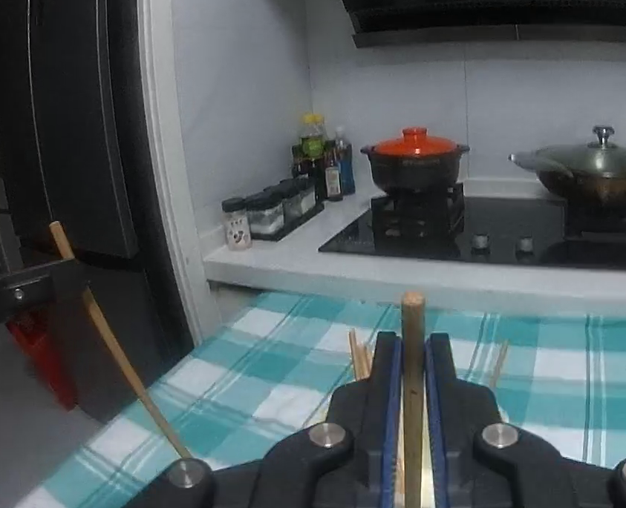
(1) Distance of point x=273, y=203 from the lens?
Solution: 106 cm
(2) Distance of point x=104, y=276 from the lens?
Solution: 115 cm
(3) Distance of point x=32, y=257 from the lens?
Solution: 144 cm
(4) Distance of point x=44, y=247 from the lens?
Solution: 134 cm
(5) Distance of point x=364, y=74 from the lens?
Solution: 126 cm
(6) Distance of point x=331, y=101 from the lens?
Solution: 134 cm
